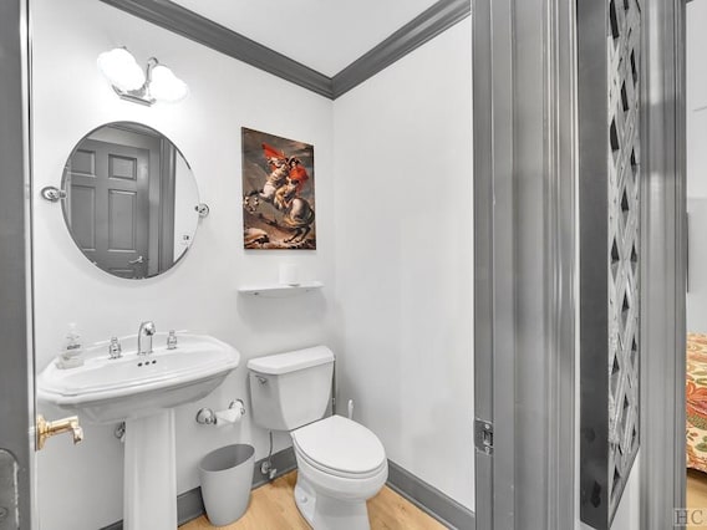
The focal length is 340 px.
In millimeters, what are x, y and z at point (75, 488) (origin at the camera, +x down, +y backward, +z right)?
(906, -1370, -1126)

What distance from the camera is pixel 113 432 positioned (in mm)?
1443

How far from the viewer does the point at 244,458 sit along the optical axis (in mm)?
1765

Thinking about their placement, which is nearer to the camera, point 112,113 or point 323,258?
point 112,113

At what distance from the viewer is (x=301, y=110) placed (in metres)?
2.05

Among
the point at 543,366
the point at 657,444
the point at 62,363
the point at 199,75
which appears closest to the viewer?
the point at 543,366

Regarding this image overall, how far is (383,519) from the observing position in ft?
5.33

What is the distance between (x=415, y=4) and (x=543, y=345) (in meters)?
1.67

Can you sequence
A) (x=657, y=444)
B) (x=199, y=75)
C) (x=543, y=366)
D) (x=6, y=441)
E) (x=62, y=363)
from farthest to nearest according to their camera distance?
(x=199, y=75) → (x=62, y=363) → (x=657, y=444) → (x=543, y=366) → (x=6, y=441)

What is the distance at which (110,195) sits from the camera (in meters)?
1.49

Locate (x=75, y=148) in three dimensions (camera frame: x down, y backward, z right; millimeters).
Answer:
(-475, -1380, -1134)

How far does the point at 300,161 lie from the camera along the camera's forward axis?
2040 millimetres

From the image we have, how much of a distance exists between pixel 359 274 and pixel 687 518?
1691 mm

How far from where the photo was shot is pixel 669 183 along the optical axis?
0.99 meters

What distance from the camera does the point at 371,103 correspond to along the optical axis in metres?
1.93

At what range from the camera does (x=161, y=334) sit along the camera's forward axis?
1560mm

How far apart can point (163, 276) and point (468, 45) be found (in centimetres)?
172

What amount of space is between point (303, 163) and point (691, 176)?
2531 mm

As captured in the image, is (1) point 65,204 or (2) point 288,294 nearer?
(1) point 65,204

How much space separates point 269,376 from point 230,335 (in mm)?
296

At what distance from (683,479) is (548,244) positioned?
111 centimetres

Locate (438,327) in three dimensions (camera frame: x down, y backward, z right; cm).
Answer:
(30, -161, 41)
